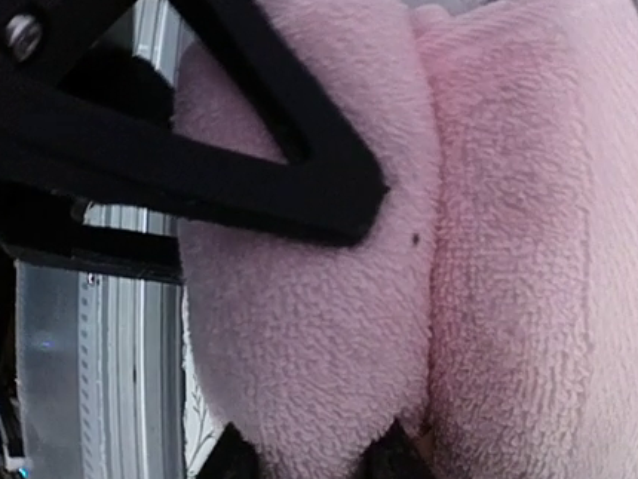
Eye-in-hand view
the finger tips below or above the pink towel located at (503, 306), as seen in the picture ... below
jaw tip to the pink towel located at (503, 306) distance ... 48 millimeters
